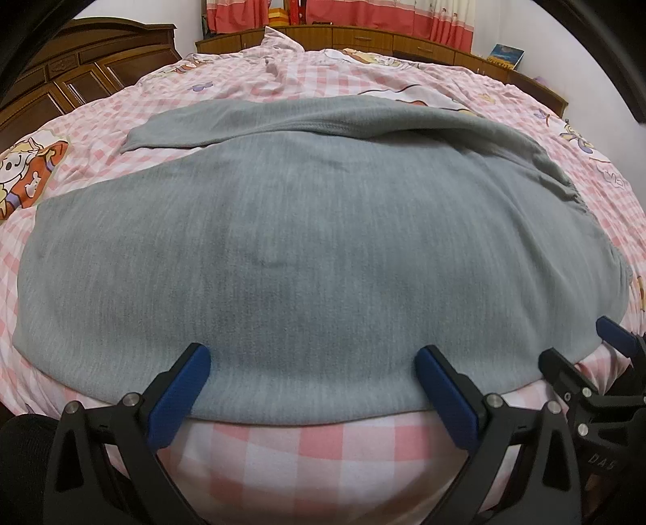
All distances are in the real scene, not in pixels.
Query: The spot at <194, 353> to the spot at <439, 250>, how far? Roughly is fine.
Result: Close to 12 centimetres.
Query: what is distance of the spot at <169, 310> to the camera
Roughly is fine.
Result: I'd estimate 10 centimetres.
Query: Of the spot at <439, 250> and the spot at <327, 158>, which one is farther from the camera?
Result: Farther: the spot at <327, 158>
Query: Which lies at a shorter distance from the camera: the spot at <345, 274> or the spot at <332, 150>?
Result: The spot at <345, 274> is nearer.
